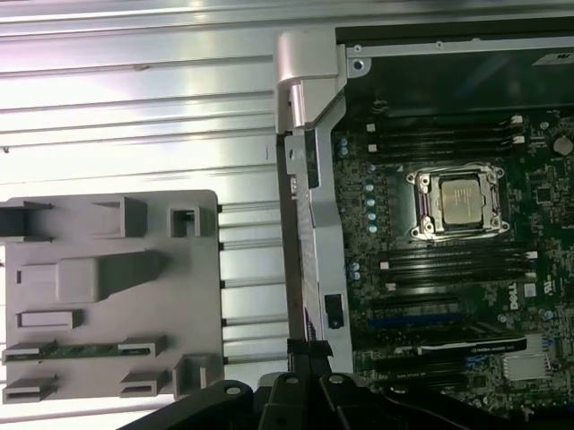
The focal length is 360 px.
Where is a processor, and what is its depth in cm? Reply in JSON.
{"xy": [457, 200], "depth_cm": 35.4}
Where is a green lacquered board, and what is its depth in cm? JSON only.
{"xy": [386, 179], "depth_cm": 35.8}
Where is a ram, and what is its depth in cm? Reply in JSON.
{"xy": [82, 350], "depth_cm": 34.6}
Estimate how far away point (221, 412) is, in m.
0.101
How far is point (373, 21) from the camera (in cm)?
38.3
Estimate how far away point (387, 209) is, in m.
0.358
